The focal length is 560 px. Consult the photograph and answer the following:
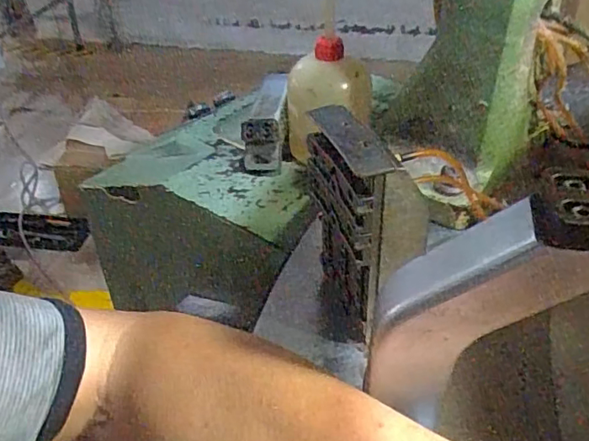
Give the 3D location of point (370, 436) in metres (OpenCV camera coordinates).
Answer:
(0.032, 0.091, 0.237)

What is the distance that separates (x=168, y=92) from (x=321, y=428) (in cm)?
278.8

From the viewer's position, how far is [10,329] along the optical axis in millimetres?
269

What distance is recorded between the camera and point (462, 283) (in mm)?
220

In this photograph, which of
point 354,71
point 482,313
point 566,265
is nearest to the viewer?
point 566,265

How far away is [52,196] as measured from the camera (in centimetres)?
258.4

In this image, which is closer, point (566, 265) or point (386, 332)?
point (566, 265)

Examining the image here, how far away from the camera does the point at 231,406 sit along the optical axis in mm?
256

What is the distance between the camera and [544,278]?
0.206 m

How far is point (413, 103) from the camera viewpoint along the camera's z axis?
503 millimetres

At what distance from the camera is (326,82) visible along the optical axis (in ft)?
1.748

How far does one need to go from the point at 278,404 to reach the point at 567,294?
13.0 cm

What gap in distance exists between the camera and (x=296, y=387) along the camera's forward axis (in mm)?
259

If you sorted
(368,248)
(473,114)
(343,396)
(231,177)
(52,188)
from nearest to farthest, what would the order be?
(343,396)
(368,248)
(473,114)
(231,177)
(52,188)

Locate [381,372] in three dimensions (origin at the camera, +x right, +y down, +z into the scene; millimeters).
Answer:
(40, 70, 258)

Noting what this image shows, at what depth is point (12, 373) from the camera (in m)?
0.259

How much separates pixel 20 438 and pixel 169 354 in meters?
0.077

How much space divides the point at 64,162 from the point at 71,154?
2.31 inches

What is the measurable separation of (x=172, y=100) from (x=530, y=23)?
2.552 meters

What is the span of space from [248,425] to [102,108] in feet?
8.940

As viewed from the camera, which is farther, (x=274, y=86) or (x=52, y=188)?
(x=52, y=188)

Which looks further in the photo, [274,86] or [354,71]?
[274,86]

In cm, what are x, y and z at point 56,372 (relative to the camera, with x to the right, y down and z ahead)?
(-11.4, 7.3, 27.1)
